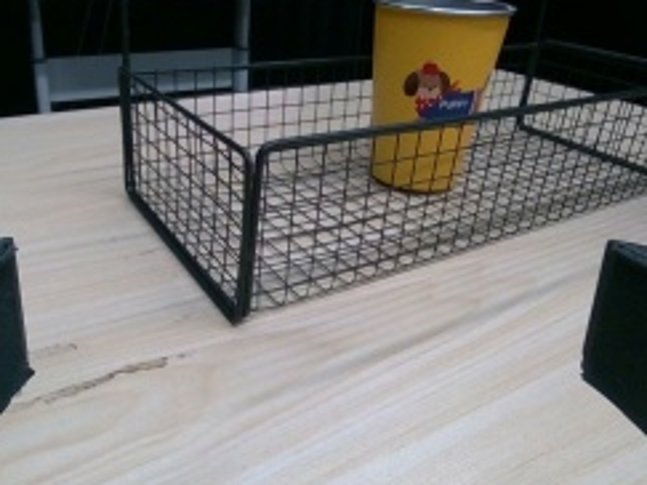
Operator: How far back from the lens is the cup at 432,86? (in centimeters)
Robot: 34.4 cm
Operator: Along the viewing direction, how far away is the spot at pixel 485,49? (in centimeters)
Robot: 33.8 cm
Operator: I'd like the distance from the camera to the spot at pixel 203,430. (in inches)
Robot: 7.6 in
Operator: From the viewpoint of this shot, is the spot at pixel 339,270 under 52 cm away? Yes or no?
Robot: Yes
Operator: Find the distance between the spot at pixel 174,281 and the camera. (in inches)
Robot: 10.6 in
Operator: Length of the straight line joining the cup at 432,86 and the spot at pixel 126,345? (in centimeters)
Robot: 22.7 cm
